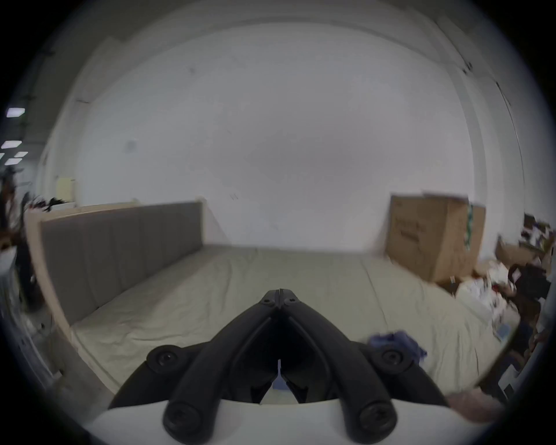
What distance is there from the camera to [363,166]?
111.4cm

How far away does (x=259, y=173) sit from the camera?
46.66 inches

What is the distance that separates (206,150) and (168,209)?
0.644 m

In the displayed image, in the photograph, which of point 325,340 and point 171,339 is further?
point 171,339

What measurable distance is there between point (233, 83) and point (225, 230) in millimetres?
1320

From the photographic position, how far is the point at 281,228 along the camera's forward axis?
1.228 meters

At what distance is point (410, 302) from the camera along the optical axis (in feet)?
1.631

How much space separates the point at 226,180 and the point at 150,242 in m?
0.737

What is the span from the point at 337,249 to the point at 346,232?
0.143 metres

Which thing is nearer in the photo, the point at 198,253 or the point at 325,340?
the point at 325,340

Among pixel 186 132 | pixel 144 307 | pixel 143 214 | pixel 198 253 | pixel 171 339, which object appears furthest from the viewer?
pixel 186 132

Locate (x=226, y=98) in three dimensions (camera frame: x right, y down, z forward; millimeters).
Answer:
(-447, -1075, 1116)

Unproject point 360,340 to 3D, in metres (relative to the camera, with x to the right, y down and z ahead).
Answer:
(0.240, 0.343, 0.361)

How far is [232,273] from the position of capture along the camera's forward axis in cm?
79.7

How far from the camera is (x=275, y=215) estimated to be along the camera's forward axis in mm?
1218

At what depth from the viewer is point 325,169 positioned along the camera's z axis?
114.4 cm

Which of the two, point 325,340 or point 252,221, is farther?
point 252,221

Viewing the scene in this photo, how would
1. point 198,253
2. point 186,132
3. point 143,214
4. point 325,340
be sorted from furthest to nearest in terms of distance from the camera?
point 186,132, point 198,253, point 143,214, point 325,340

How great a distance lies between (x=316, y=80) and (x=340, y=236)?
133.1cm

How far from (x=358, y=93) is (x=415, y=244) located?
4.210 ft

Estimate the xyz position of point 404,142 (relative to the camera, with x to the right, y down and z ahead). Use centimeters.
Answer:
(108.5, -69.5, 103.8)

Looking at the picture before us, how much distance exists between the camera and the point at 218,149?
3.880 ft

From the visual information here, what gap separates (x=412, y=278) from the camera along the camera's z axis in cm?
71.0
